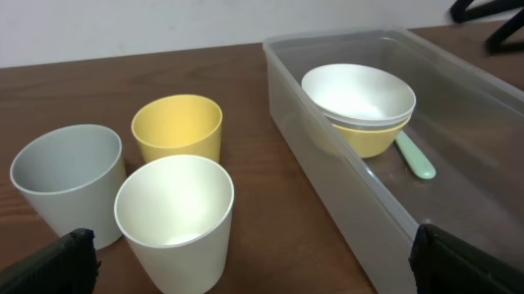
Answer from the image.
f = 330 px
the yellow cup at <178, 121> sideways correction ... 6.5 cm to the left
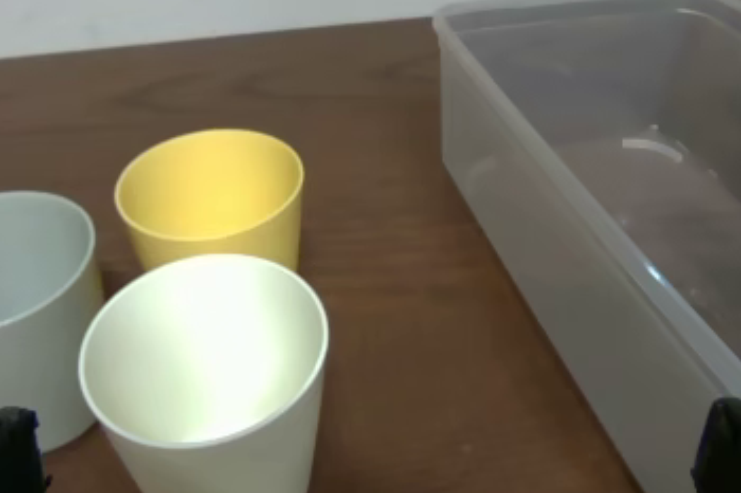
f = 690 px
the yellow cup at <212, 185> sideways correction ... 6.5 cm to the left
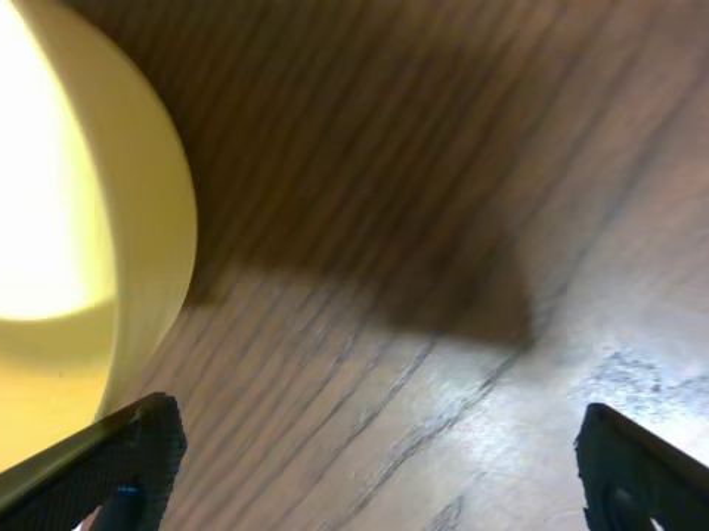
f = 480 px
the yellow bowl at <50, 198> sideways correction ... 8.1 cm to the left
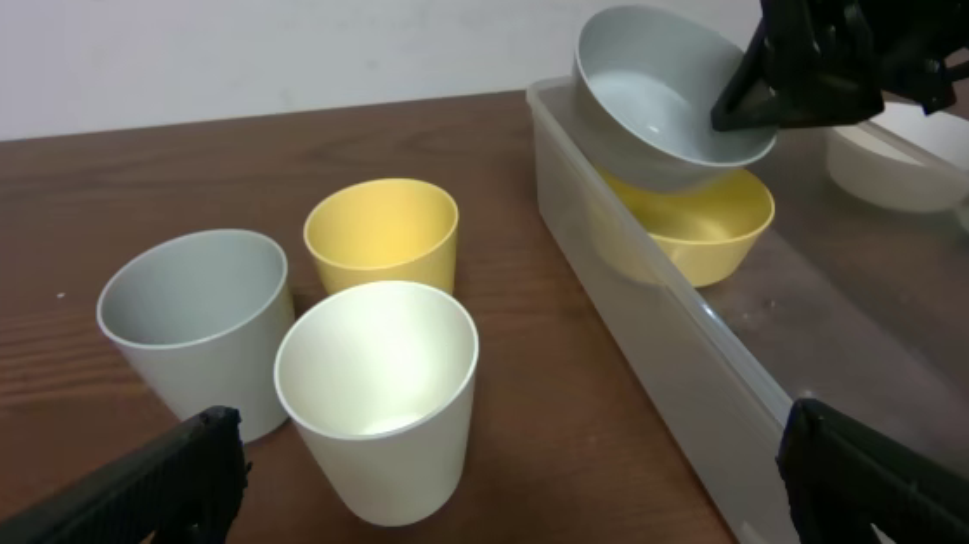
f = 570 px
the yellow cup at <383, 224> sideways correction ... 6.6 cm to the left
